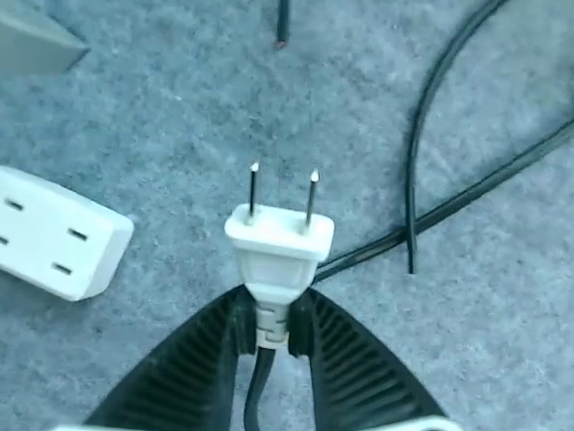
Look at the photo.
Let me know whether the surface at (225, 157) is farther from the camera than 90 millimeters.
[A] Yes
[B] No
[A] Yes
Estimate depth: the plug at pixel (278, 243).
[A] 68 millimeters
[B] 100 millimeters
[B] 100 millimeters
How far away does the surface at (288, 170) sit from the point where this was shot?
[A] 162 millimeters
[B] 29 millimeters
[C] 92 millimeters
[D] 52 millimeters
[A] 162 millimeters
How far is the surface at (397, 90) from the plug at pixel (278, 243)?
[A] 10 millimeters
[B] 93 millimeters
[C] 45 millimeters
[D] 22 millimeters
[B] 93 millimeters
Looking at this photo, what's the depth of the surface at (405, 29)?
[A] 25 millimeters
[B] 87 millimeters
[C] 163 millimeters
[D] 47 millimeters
[C] 163 millimeters
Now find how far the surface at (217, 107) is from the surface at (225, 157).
18 millimeters
